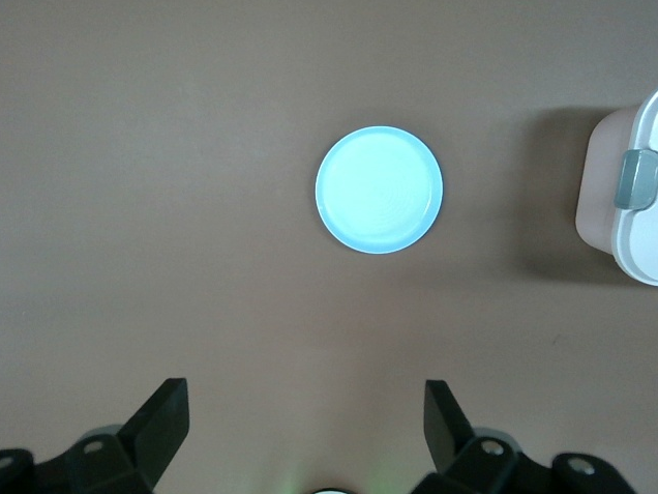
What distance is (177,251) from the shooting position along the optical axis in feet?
2.10

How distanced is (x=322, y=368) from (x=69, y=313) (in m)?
0.43

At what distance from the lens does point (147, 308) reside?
0.66 meters

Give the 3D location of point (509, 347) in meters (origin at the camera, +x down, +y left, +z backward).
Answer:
(0.162, -0.292, -0.641)

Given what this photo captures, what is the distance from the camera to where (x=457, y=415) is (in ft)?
0.40

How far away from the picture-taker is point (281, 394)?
67.7 centimetres

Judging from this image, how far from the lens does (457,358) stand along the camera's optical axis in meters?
0.65

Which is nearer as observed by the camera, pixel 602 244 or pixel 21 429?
pixel 602 244

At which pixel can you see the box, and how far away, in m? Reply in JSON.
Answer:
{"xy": [630, 194], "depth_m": 0.439}

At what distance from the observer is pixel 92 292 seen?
0.66 m

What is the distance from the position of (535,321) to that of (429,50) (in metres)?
0.44

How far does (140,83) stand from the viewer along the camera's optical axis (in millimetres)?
594

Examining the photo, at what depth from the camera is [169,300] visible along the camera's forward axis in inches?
25.83

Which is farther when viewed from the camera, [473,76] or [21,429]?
[21,429]

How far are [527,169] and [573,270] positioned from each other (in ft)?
0.58

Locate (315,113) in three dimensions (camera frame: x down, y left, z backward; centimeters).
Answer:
(-19.6, 2.0, -58.9)

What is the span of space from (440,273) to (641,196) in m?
0.27

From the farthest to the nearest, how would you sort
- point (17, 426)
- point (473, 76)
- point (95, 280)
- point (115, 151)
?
point (17, 426) → point (95, 280) → point (115, 151) → point (473, 76)
